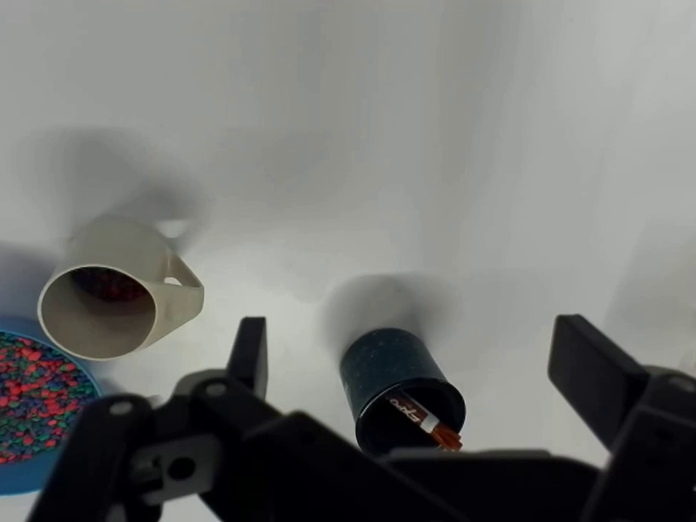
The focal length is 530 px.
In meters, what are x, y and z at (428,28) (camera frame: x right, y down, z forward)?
(0.063, -0.183, 0.425)

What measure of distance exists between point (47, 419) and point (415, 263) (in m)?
0.366

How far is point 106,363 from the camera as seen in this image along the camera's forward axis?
48.9 centimetres

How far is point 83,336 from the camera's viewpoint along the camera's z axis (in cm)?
38.8

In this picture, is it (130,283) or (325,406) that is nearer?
(130,283)

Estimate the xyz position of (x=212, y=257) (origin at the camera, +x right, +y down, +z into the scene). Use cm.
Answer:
(-12.2, -0.3, 47.0)

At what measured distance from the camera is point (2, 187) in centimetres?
40.4

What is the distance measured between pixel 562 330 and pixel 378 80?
0.325m

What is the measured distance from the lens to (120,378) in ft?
1.640

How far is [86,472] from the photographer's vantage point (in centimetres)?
8.7

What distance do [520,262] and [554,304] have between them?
0.074 m

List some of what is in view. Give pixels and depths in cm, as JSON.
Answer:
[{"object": "marker", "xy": [425, 420], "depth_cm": 49.6}, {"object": "teal mug", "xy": [389, 362], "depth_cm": 49.0}]

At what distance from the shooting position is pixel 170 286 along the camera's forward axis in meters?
0.375

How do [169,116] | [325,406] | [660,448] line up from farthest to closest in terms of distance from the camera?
[325,406]
[169,116]
[660,448]

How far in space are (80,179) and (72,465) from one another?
38.0 centimetres

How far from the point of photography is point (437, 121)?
0.462m

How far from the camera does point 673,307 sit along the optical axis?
0.628 metres

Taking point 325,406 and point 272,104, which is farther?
point 325,406
